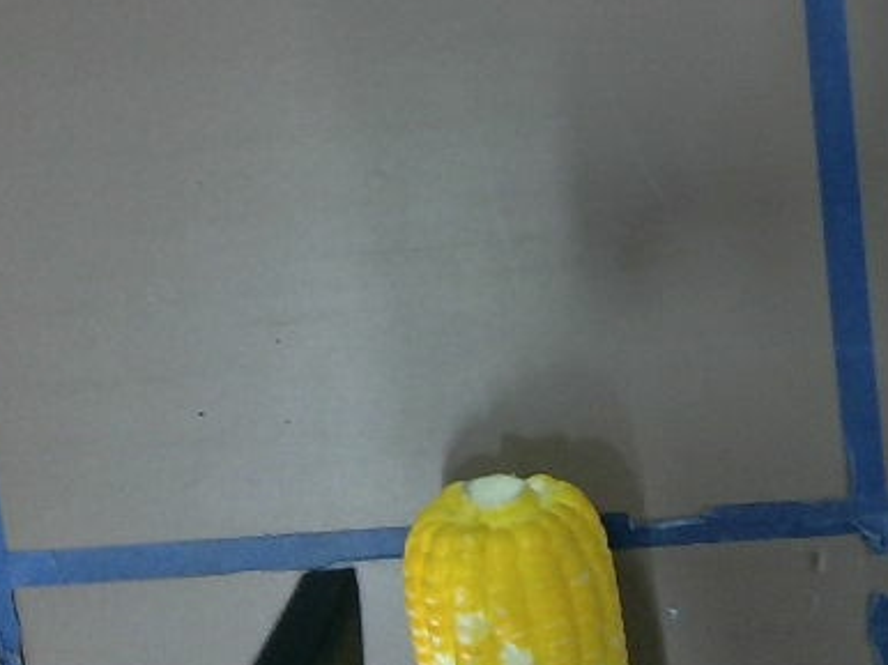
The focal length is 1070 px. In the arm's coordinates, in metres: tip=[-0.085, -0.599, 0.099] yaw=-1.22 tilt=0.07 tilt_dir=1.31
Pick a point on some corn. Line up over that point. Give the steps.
Corn: pixel (509, 571)
Spot straight below the gripper: (674, 397)
Gap right in the picture ~ -0.037 m
Gap up in the picture ~ -0.027 m
Picture right, in the arm's axes = (cos(yaw), sin(yaw)) = (cos(-1.22), sin(-1.22)) = (0.344, -0.939)
Picture up, in the arm's axes = (-sin(yaw), cos(yaw)) = (0.939, 0.344)
Move = gap right * picture right + gap up * picture up = -0.037 * (0.344, -0.939) + (-0.027) * (0.939, 0.344) = (-0.038, 0.025) m
New position = tip + move = (-0.085, -0.599) + (-0.038, 0.025) = (-0.123, -0.574) m
Length of the move = sqrt((-0.038)**2 + 0.025**2) = 0.045 m
Lined up already (within 0.02 m)? 0.045 >= 0.02, so no
